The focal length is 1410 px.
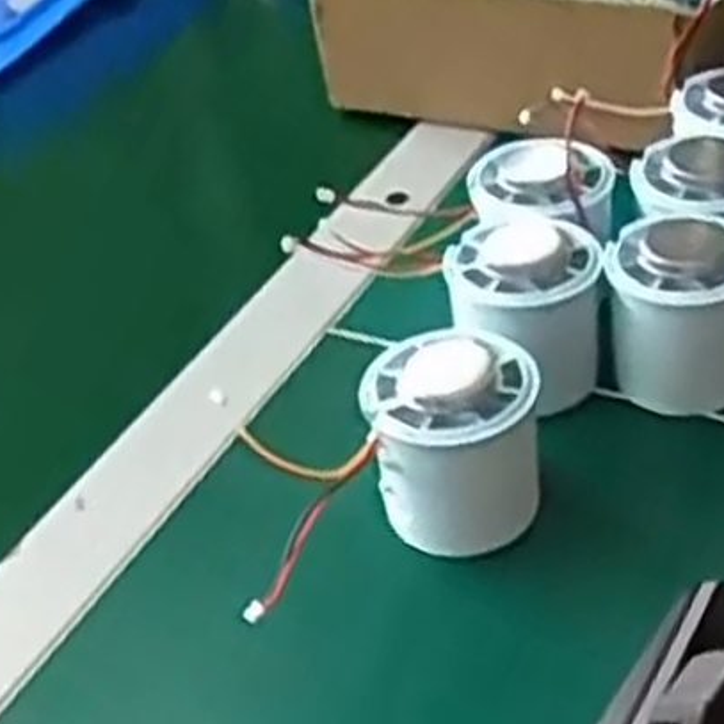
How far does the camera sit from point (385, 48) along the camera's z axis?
2.208 feet

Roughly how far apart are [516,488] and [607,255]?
0.311 ft

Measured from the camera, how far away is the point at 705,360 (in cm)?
48.0

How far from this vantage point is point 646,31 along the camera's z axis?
594 millimetres

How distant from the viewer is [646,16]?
1.931ft

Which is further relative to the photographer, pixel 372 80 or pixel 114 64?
pixel 114 64

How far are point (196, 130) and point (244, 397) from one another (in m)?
0.57

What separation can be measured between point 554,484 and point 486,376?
49 mm

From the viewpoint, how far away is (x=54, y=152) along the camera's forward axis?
0.94 m

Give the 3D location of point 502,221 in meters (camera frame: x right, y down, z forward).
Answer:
(0.051, -0.051, 0.513)

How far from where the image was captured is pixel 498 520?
0.45 metres

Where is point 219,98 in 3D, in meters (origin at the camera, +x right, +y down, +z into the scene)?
(-0.098, -0.183, 0.998)

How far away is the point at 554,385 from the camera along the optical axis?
19.60 inches

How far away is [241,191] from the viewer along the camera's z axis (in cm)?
102.1

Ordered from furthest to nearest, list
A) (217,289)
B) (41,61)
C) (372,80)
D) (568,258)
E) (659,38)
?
(217,289) → (41,61) → (372,80) → (659,38) → (568,258)

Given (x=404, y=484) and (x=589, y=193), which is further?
(x=589, y=193)

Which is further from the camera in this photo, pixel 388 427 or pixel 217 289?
pixel 217 289

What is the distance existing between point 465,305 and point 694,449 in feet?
0.31

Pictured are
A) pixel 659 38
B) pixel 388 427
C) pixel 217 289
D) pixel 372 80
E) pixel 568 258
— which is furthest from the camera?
pixel 217 289

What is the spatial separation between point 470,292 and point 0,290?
1.788 ft

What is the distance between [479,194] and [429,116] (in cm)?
16.9

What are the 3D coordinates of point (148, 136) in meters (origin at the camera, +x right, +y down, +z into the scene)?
(-0.142, -0.152, 0.971)

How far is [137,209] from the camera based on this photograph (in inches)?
38.61
